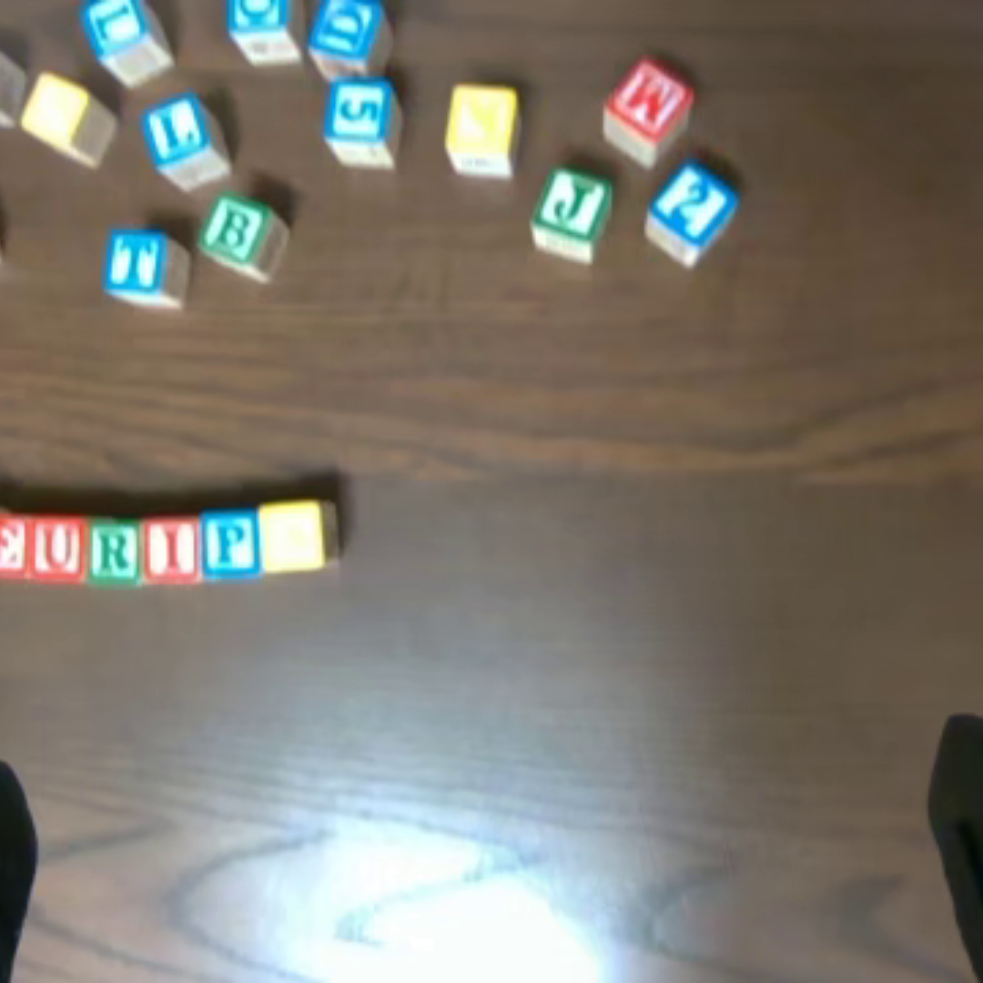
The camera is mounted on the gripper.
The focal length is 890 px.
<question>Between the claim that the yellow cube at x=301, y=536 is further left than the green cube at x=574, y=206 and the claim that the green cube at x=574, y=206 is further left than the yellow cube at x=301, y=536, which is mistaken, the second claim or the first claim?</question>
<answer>the second claim</answer>
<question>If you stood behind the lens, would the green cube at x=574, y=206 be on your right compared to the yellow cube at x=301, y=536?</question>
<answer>yes</answer>
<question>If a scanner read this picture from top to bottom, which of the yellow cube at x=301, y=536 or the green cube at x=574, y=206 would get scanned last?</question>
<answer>the yellow cube</answer>
